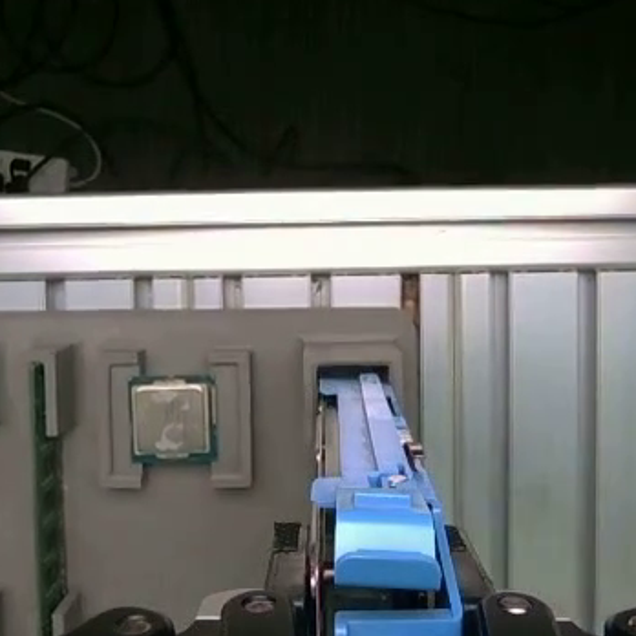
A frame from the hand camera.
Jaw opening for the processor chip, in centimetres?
~3.4 cm.

